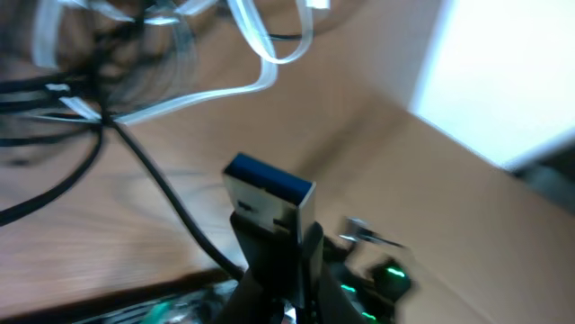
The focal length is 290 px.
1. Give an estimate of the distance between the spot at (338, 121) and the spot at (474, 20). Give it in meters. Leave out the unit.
0.363
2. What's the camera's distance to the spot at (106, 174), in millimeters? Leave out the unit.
236
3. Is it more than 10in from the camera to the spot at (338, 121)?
Yep
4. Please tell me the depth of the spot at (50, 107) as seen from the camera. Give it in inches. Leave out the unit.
6.8
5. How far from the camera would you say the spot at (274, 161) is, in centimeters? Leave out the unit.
47.0
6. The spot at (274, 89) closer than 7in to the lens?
Nope
